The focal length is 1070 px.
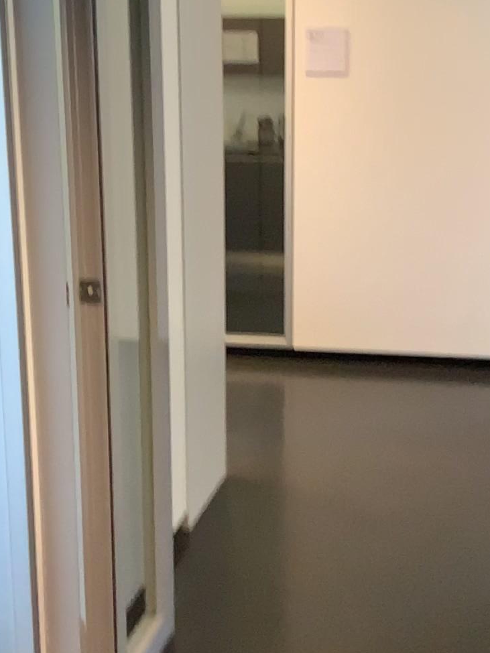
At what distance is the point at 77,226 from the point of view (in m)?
2.29

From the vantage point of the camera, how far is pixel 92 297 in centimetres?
235

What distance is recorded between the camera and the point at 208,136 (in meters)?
3.58

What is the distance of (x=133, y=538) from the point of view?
8.51ft

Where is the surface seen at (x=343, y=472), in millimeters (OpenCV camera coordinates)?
(375, 555, 4039)

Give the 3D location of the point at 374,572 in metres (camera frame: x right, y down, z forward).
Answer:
(0.39, 0.75, 3.26)

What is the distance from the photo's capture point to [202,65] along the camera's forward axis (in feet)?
11.4

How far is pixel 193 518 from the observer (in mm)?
3631

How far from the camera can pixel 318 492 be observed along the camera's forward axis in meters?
3.86

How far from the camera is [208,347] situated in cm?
371

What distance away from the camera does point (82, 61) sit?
2.25m

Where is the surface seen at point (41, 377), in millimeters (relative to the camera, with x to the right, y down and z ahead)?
(-432, 108, 2324)
